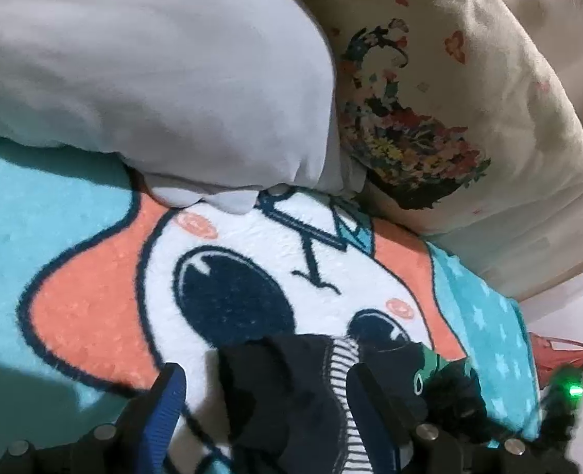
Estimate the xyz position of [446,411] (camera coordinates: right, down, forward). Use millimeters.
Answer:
(167, 173, 265)

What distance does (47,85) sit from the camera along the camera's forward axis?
0.139m

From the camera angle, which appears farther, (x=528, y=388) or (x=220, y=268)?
(x=528, y=388)

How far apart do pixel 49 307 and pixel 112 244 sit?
0.068 m

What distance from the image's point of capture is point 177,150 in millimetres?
217

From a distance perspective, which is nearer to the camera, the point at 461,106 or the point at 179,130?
the point at 179,130

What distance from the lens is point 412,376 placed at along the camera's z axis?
0.954 ft

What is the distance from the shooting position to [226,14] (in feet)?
0.534

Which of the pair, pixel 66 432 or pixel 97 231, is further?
pixel 97 231

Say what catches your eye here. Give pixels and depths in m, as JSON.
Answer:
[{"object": "floral cushion", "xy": [449, 109], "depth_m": 0.235}, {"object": "grey-white pillow", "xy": [125, 53], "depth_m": 0.148}, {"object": "cartoon-face blanket", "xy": [12, 259], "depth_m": 0.153}]

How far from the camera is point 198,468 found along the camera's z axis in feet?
0.519

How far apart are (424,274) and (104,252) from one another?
402 millimetres

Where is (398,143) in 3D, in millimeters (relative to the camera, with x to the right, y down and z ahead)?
(104, -93, 288)

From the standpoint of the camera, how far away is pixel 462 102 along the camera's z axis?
0.224m

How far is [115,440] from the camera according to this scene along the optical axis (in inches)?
2.36

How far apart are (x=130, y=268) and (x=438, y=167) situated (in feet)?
0.972

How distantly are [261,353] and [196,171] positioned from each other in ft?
0.494

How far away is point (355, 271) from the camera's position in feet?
1.120
